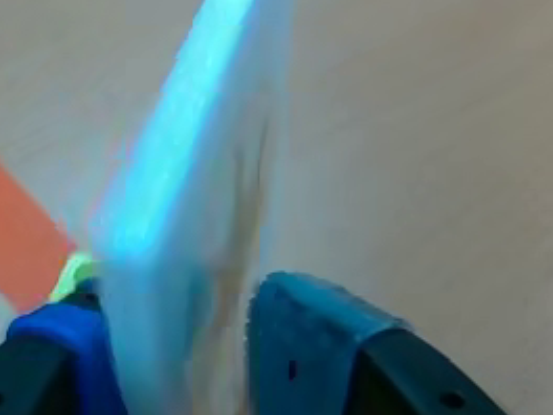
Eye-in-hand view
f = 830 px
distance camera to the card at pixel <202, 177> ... 9 cm.
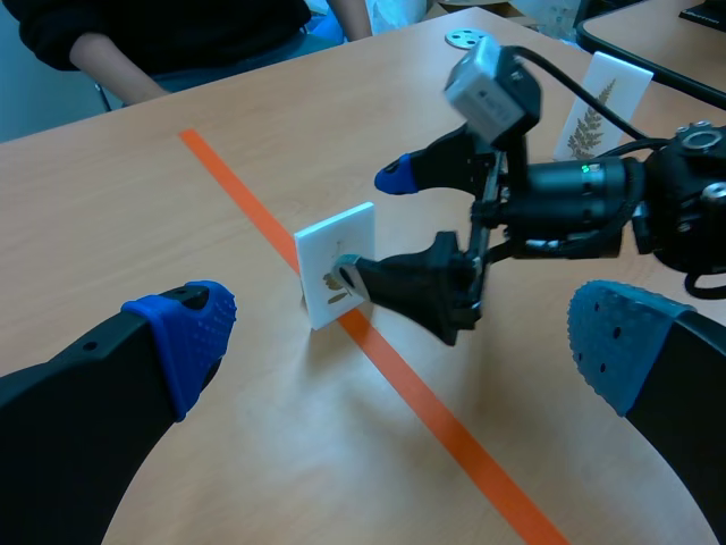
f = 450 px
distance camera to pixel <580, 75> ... 64 cm.
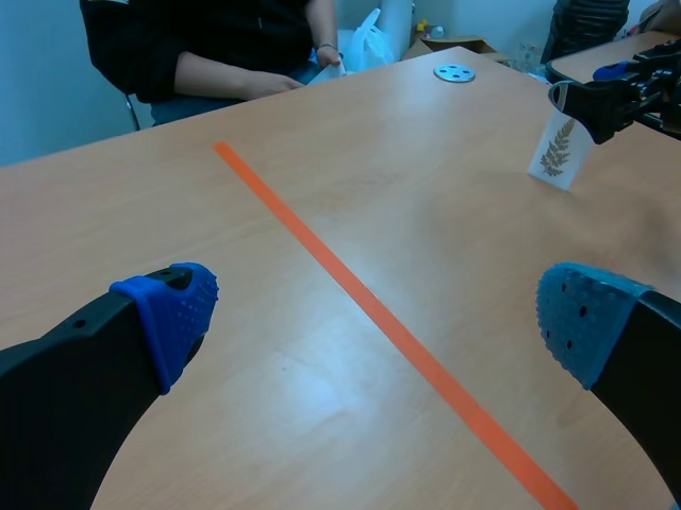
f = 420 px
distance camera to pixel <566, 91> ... 41 cm.
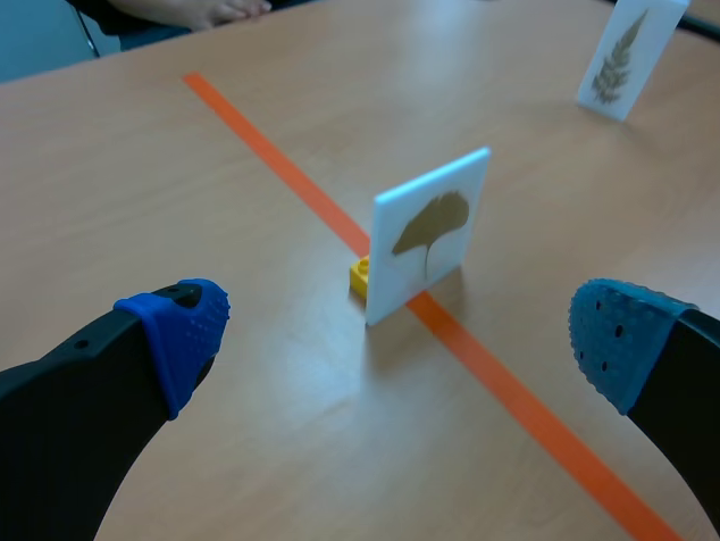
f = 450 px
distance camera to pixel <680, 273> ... 33 cm.
